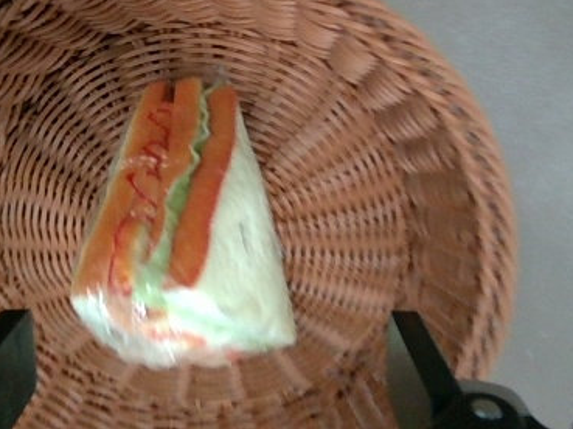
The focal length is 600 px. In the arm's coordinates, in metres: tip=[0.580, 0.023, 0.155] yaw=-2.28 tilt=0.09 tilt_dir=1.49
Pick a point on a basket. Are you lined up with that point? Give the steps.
Basket: pixel (412, 151)
Spot straight below the gripper: (239, 228)
Gap right in the picture: about 0.076 m
Gap up in the picture: about 0.013 m
Picture right, in the arm's axes = (cos(yaw), sin(yaw)) = (cos(-2.28), sin(-2.28)) = (-0.651, -0.759)
Picture up, in the arm's axes = (-sin(yaw), cos(yaw)) = (0.759, -0.651)
Move = gap right * picture right + gap up * picture up = 0.076 * (-0.651, -0.759) + 0.013 * (0.759, -0.651) = (-0.040, -0.066) m
Target = tip + move = (0.580, 0.023) + (-0.040, -0.066) = (0.540, -0.043) m
Length of the move = sqrt((-0.040)^2 + (-0.066)^2) = 0.077 m
Lined up (within 0.02 m)? 0.077 >= 0.02, so no
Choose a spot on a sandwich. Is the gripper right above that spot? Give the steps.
Sandwich: pixel (187, 227)
Spot straight below the gripper: (239, 228)
Gap right in the picture: about -0.016 m
Gap up in the picture: about 0.008 m
Picture right, in the arm's axes = (cos(yaw), sin(yaw)) = (cos(-2.28), sin(-2.28)) = (-0.651, -0.759)
Picture up, in the arm's axes = (-sin(yaw), cos(yaw)) = (0.759, -0.651)
Move = gap right * picture right + gap up * picture up = -0.016 * (-0.651, -0.759) + 0.008 * (0.759, -0.651) = (0.016, 0.007) m
Target = tip + move = (0.580, 0.023) + (0.016, 0.007) = (0.596, 0.030) m
Length of the move = sqrt(0.016^2 + 0.007^2) = 0.017 m
Lined up (within 0.02 m)? 0.017 < 0.02, so yes
